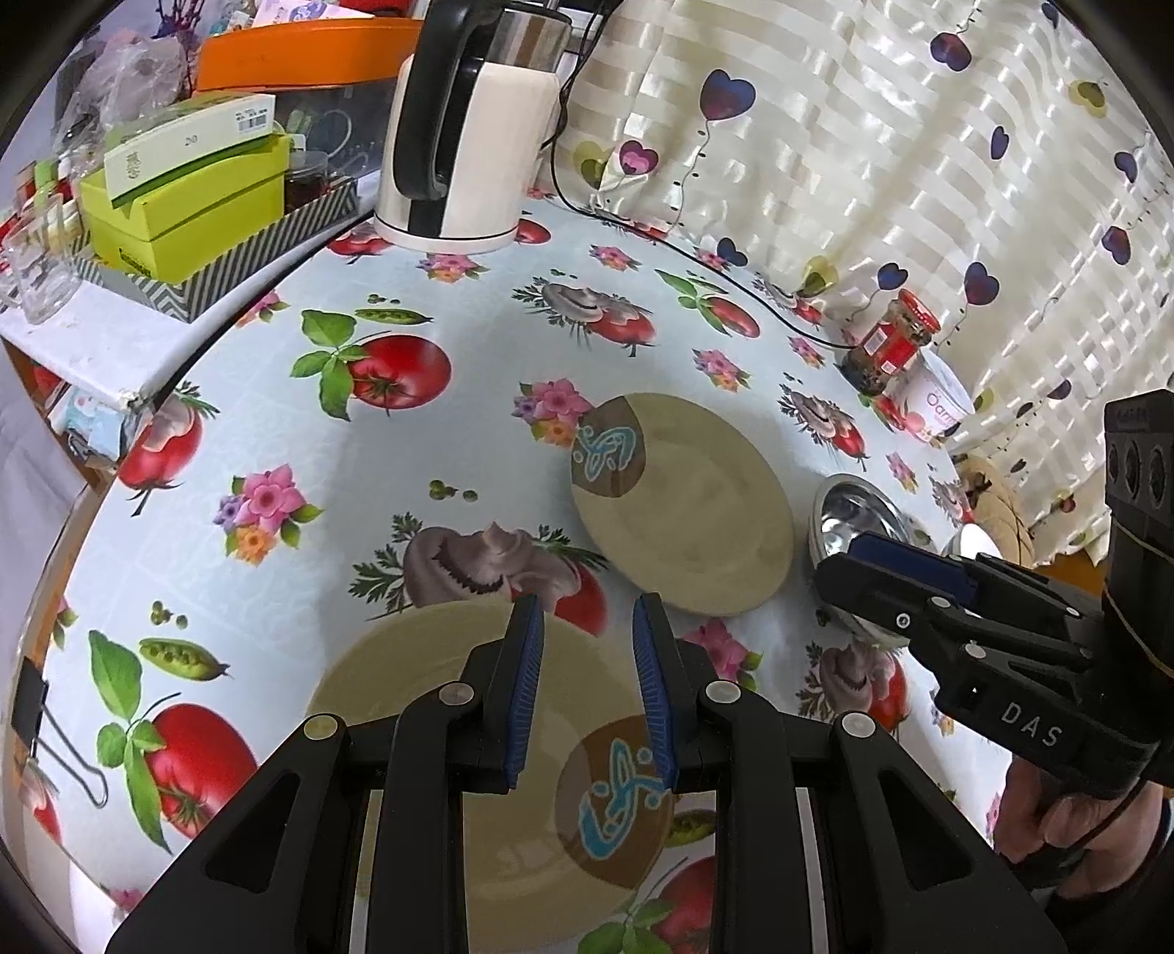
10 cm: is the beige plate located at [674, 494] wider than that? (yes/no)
yes
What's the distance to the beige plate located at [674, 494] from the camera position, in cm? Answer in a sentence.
The estimated depth of the beige plate located at [674, 494] from the camera is 26.3 cm.
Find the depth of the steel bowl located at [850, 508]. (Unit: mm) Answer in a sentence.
The z-distance from the camera to the steel bowl located at [850, 508] is 282 mm.
